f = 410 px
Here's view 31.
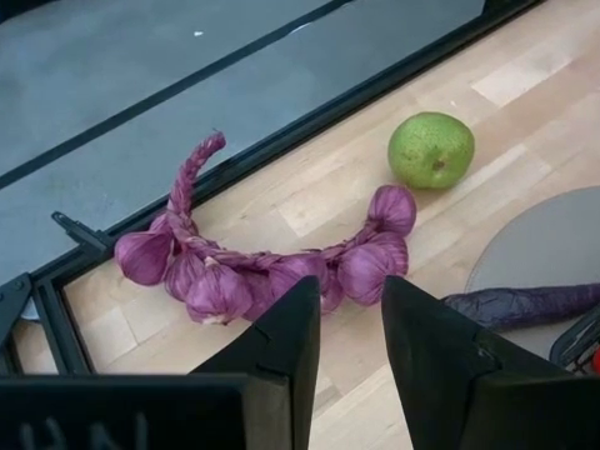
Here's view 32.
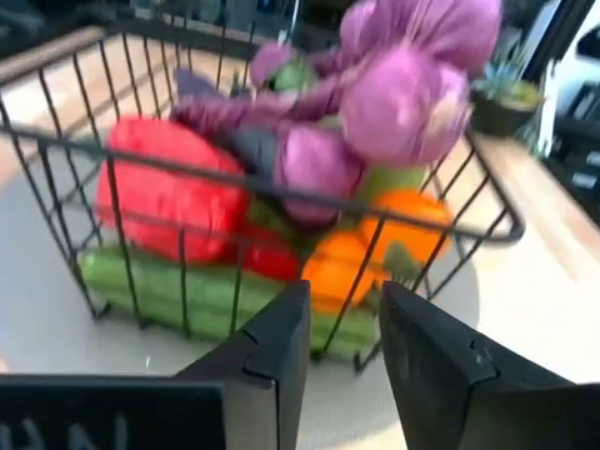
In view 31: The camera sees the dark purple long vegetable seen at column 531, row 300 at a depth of 12.7 in.
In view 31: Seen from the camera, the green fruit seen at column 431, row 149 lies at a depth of 14.6 in.
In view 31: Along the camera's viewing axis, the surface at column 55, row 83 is 81.0 in out.
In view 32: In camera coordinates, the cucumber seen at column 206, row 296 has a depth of 8.6 in.
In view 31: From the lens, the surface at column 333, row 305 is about 12.9 in away.
